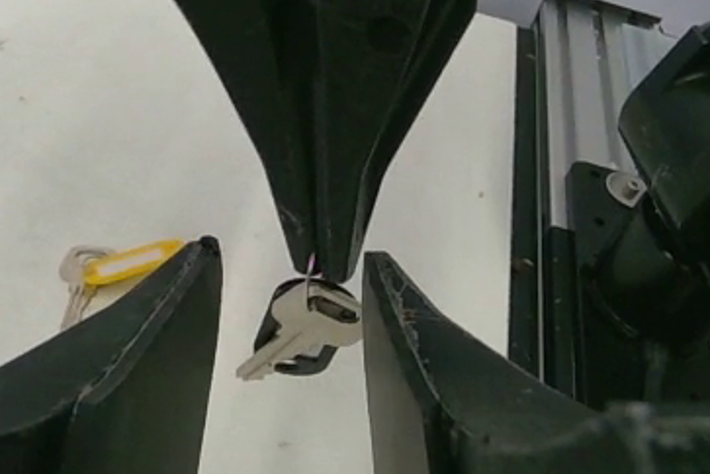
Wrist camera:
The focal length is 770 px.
Operator: Which side of the long yellow tag at pixel [132, 263], right or left from the camera's view, is nearer to the small metal key at pixel [313, 314] for a hand to reach in?
A) left B) right
Robot: B)
Operator: Is the list [the long yellow tag at pixel [132, 263], the small metal key at pixel [313, 314]] already sorted by image x from smallest to largest, with x growing rightward?
A) no B) yes
Robot: B)
Operator: If this scene were split into depth-ordered layers for compositing, would the layer for the small metal key at pixel [313, 314] sit above the layer for the long yellow tag at pixel [132, 263]?
A) no B) yes
Robot: B)
